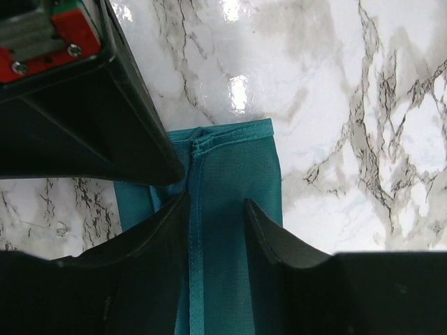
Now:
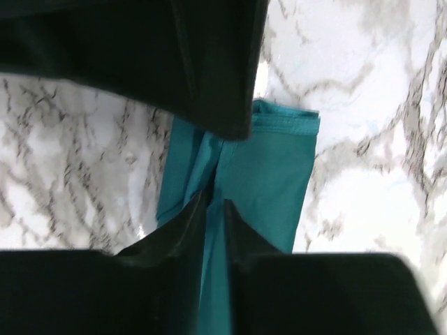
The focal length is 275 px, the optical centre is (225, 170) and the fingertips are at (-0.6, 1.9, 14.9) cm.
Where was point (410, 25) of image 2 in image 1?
[338, 45]
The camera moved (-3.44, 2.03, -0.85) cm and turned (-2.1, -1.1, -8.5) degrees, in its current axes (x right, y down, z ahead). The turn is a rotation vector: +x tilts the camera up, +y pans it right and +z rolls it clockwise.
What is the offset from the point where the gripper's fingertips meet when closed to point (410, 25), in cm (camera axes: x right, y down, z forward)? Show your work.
Same point in image 1: (338, 45)
Lens distortion: small
Without the rotation = (338, 45) rotated by (2.1, 1.1, 8.5) degrees = (365, 51)
Parallax in x = 365 - 410 = -45 px
Pixels from centre = 365 - 225 = 140 px
Depth = (focal length · move right - pixels from centre · move ahead) / parallax = (275 · (-3.44) - 140 · (-0.85)) / (-45) = (-946 - (-119)) / (-45) = -827 / (-45) = 18.4 cm
Right of the camera ≈ 12.6 cm
Down from the camera ≈ -9.9 cm
From the fingertips = (right, down, depth) - fingertips = (12.6, -9.9, 18.4) - (-0.6, 1.9, 14.9) = (13.2, -11.8, 3.5) cm
Is that point where the fingertips would close? no
